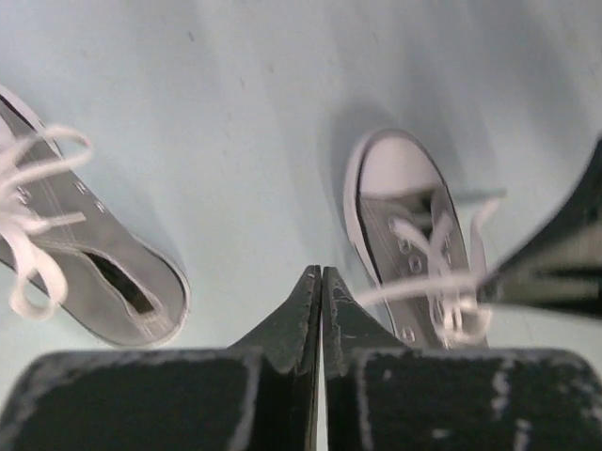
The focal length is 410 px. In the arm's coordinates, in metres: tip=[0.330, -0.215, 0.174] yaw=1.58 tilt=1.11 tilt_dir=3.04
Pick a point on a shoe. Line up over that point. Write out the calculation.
Shoe: pixel (15, 206)
Spot straight below the gripper: (277, 296)
Error right in the image ≈ -0.152 m
Error up in the image ≈ 0.044 m
Image right, in the arm's axes = (cos(yaw), sin(yaw)) = (cos(1.58), sin(1.58)) = (-0.009, 1.000)
Image up, in the arm's axes = (-sin(yaw), cos(yaw)) = (-1.000, -0.009)
Move = error right · image right + error up · image up = -0.152 · (-0.009, 1.000) + 0.044 · (-1.000, -0.009) = (-0.043, -0.152) m
Target = tip + move = (0.330, -0.215) + (-0.043, -0.152) = (0.287, -0.367) m
Length of the move = √((-0.043)² + (-0.152)²) = 0.158 m
Already lined up (within 0.02 m)? 0.158 ≥ 0.02, so no
